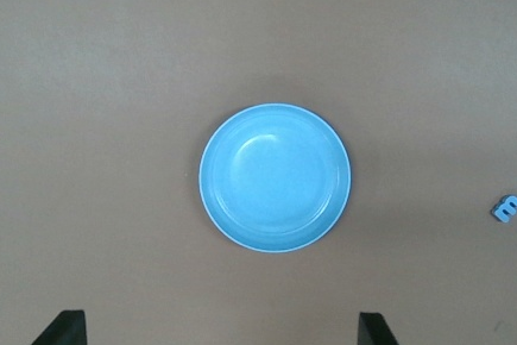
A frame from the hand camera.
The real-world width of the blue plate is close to 19.8 cm.
